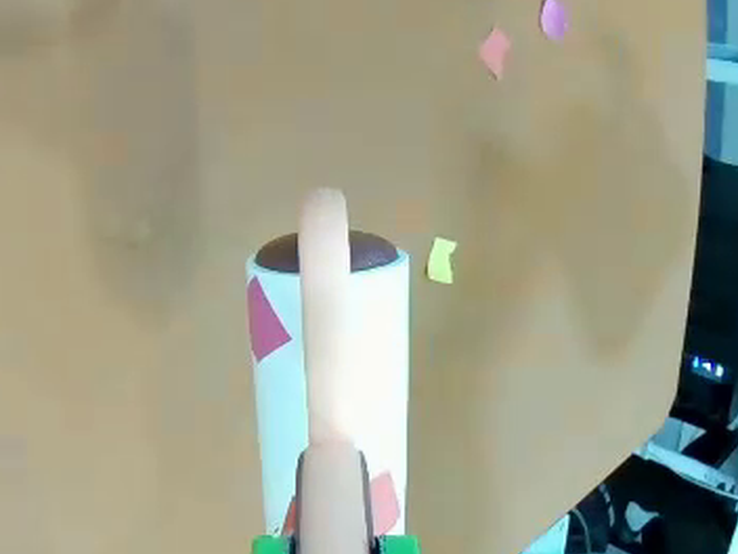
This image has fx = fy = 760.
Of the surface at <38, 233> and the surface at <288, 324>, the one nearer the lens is the surface at <288, 324>.
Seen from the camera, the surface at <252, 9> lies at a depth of 32 centimetres.
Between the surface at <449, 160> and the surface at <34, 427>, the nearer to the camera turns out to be the surface at <34, 427>.
